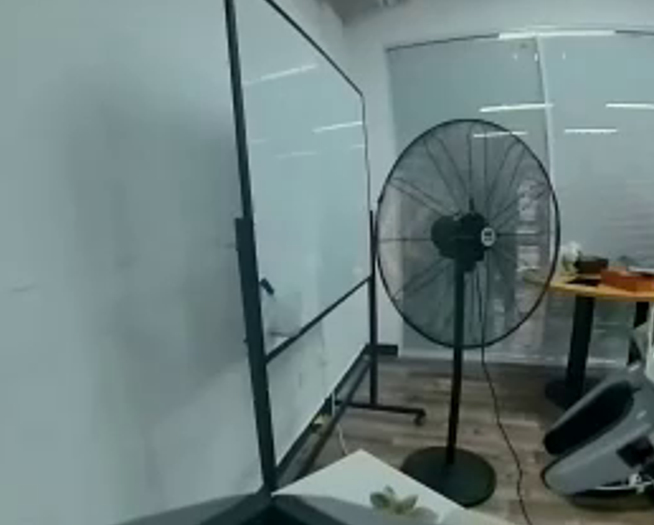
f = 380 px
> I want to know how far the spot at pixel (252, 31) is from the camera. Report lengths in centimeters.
80.1 centimeters.
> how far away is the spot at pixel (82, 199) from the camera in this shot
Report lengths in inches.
27.2 inches.
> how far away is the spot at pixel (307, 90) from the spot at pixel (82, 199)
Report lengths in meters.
0.723 meters.
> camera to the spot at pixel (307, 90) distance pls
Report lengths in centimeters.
111.2 centimeters.
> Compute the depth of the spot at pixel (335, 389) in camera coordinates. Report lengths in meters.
2.200 meters.
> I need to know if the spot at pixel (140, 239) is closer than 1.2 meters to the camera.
Yes.
